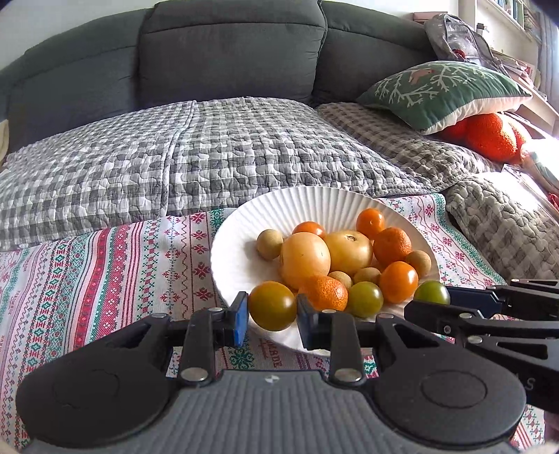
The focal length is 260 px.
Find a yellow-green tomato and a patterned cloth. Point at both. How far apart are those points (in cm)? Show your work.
Yellow-green tomato: pixel (272, 308), depth ≈ 13.9 cm
Patterned cloth: pixel (66, 293), depth ≈ 21.4 cm
Offset across the image ≈ 22.4 cm
Depth offset = 21.4 - 13.9 = 7.5 cm
Straight-line distance = sqrt(offset across the image^2 + depth offset^2) = sqrt(22.4^2 + 7.5^2) = 23.6 cm
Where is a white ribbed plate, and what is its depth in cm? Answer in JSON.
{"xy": [237, 267], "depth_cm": 22.4}
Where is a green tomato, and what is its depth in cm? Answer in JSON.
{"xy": [432, 290], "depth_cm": 15.2}
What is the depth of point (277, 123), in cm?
47.0
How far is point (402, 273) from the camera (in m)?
0.190
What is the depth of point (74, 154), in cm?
35.0
